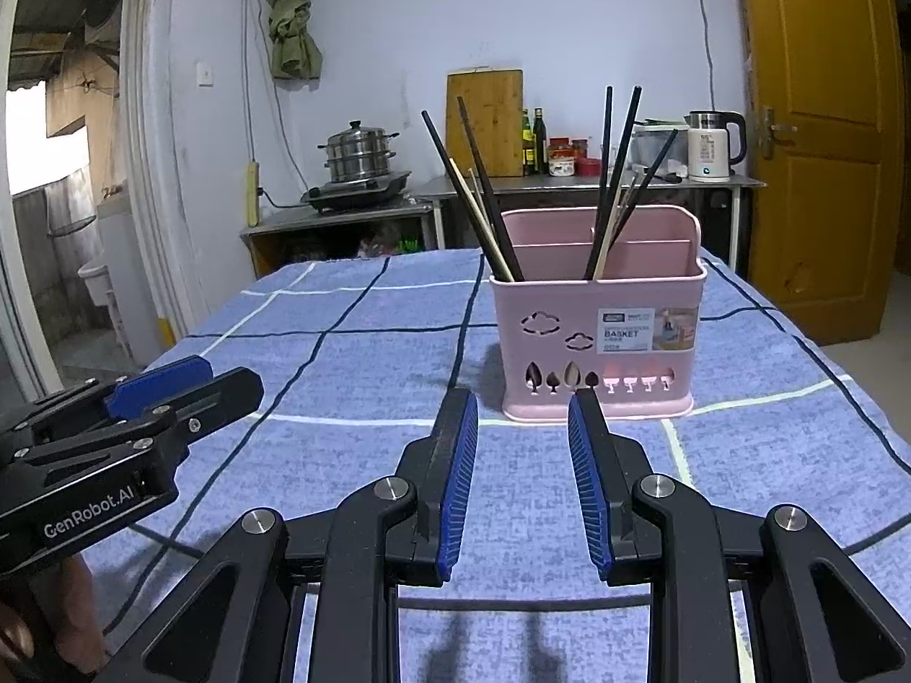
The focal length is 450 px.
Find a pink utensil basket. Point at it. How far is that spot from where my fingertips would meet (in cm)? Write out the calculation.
Where the fingertips would meet: pixel (522, 416), depth ≈ 12.9 cm
Pink utensil basket: pixel (620, 333), depth ≈ 29.1 cm
Ahead = object depth - fingertip depth = 29.1 - 12.9 = 16.2 cm
Right of the fingertips ≈ 6.7 cm
Down from the fingertips ≈ -1.0 cm
Distance = √(ahead² + right² + down²) = √(16.2² + 6.7² + (-1.0)²) = 17.6 cm
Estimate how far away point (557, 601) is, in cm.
17.5
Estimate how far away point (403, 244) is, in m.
1.446
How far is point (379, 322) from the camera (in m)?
0.501
